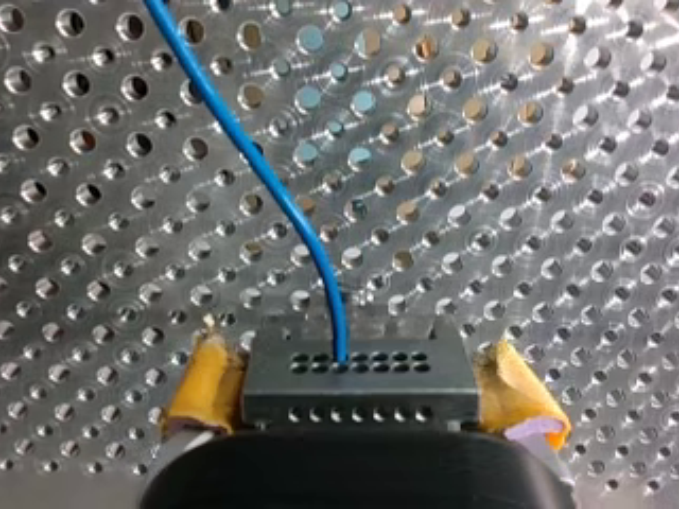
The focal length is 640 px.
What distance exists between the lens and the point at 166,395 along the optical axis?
0.28 meters

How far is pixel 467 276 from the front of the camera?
0.26 m

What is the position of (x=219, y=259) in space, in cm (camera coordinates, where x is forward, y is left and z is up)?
(25.4, 4.8, -0.2)

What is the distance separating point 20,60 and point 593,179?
8.27 inches

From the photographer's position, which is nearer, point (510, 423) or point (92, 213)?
point (510, 423)

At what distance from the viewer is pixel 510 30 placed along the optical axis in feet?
0.73

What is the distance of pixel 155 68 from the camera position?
0.740 ft

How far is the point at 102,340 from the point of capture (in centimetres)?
26.9

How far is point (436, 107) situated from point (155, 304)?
13.5 centimetres

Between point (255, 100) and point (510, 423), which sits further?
point (255, 100)

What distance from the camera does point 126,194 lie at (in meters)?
0.24

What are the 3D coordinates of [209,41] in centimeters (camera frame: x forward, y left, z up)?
(22.2, 4.5, 7.3)

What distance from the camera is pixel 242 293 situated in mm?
260

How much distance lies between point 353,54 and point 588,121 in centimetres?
8.9

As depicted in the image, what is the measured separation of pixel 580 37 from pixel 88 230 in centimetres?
19.3

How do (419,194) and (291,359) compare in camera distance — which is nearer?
(291,359)

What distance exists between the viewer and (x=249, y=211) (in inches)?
9.75
